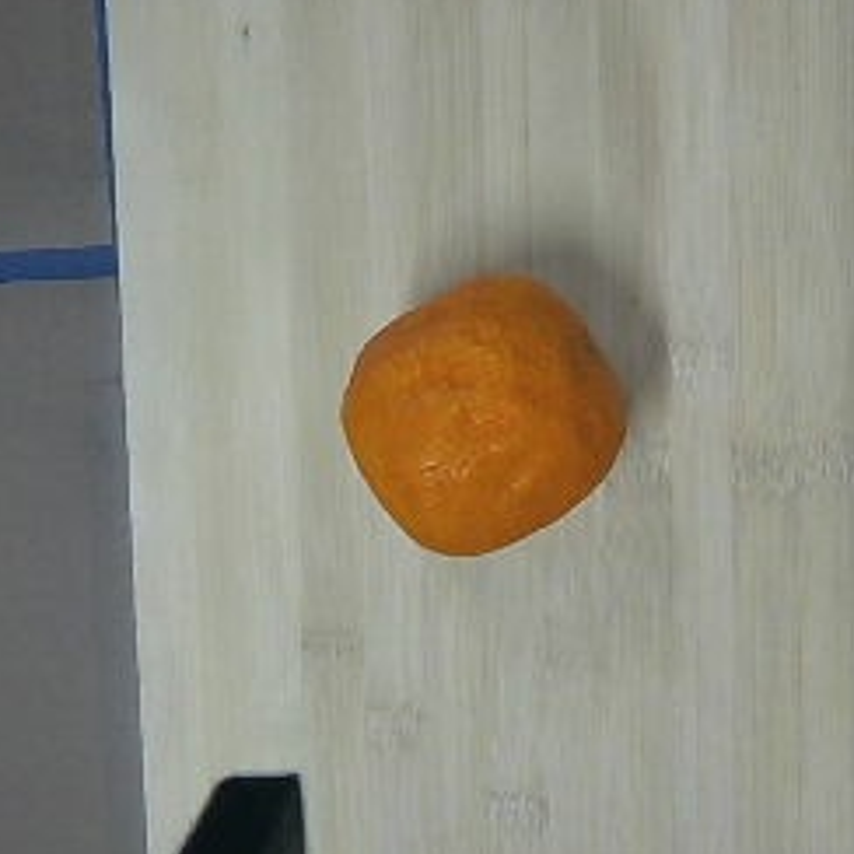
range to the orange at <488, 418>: 16.7 in.
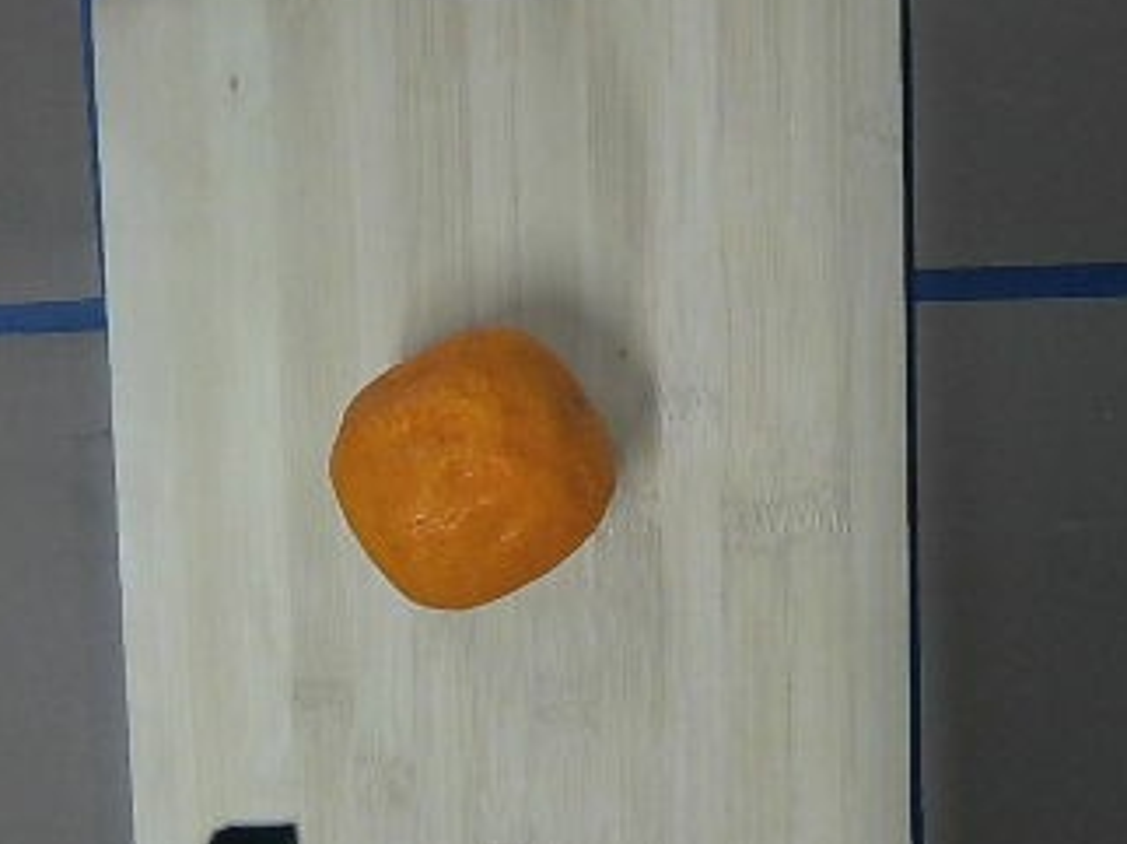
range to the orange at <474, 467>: 16.6 in.
